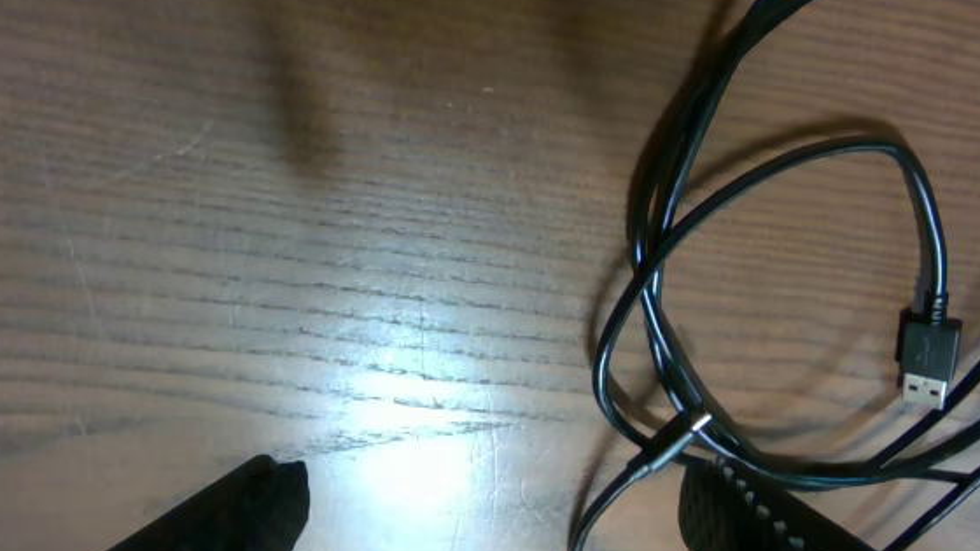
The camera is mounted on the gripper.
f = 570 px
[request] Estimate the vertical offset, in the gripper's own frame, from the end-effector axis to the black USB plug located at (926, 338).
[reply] The up/down move of the end effector in its own frame that lines it up with the black USB plug located at (926, 338) is 0.024m down.
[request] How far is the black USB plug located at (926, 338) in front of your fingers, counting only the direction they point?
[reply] 0.090m along the approach axis.
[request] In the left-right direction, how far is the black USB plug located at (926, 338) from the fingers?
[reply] 0.143m to the right to line up with the black USB plug located at (926, 338).
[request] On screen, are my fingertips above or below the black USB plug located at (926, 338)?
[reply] The fingertips appear below the black USB plug located at (926, 338) in the picture.
